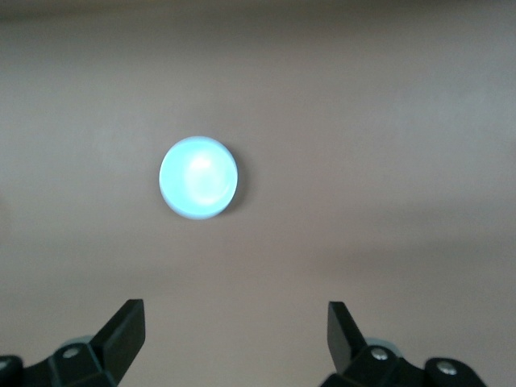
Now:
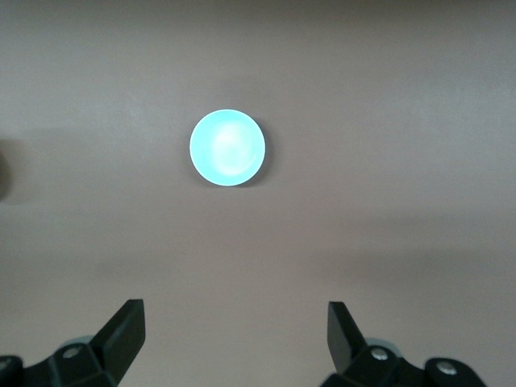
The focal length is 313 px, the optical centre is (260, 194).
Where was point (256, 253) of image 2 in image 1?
[240, 282]
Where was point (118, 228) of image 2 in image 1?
[96, 266]
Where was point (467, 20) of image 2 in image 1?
[434, 27]
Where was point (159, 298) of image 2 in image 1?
hidden
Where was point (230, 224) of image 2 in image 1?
[210, 254]
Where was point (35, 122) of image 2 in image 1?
[3, 163]
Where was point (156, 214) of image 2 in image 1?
[133, 249]
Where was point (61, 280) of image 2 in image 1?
[40, 324]
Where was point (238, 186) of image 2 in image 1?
[215, 214]
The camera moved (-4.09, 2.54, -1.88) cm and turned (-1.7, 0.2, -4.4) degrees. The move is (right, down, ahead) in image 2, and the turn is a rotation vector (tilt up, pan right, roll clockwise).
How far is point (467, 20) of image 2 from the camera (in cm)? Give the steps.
Same point in image 1: (434, 27)
Lens distortion: small
Corrected for the turn = (434, 27) rotated by (1.7, -0.2, 4.4) degrees = (448, 29)
Shift in x = 448 - 467 = -19 px
Pixels from centre = 448 - 260 = 188 px
Depth = (focal length × move right - pixels from centre × move ahead) / shift = (313 × (-4.09) - 188 × (-1.88)) / (-19) = (-1280.17 - (-353.44)) / (-19) = -926.73 / (-19) = 48.8 cm
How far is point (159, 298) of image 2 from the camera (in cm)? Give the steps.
Same point in image 1: hidden, so can't triangulate
Estimated depth ≈ 57.4 cm
